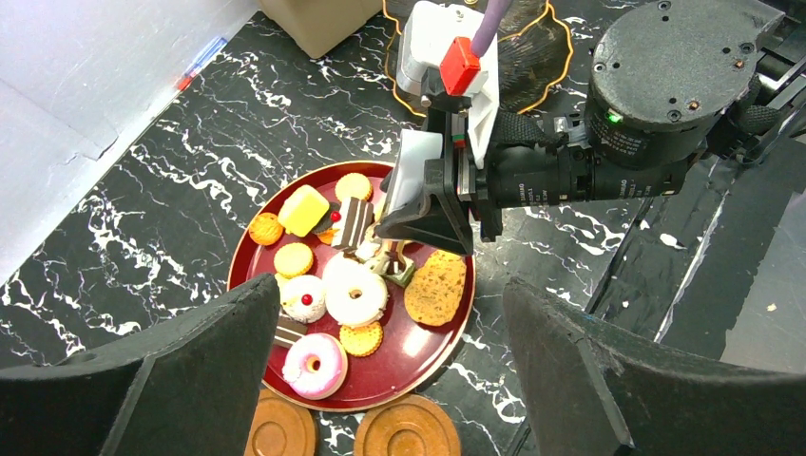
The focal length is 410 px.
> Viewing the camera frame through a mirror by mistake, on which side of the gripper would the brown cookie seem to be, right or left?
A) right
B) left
B
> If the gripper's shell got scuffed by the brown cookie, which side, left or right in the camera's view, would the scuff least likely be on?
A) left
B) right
A
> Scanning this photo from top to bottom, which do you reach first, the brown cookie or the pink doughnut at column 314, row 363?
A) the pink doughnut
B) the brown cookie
B
